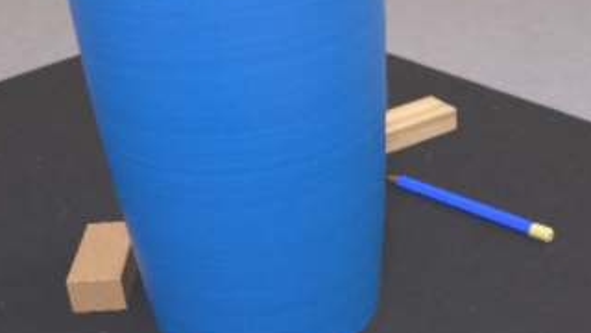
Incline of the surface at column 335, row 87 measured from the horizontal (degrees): 89
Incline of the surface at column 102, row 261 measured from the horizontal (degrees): 0
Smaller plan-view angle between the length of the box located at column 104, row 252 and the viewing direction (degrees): 3
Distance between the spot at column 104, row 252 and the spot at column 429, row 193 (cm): 19.5
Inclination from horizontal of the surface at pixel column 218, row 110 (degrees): 89
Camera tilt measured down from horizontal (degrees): 28
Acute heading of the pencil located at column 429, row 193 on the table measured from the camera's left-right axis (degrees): 44
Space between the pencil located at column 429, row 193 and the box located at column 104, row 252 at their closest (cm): 15.7
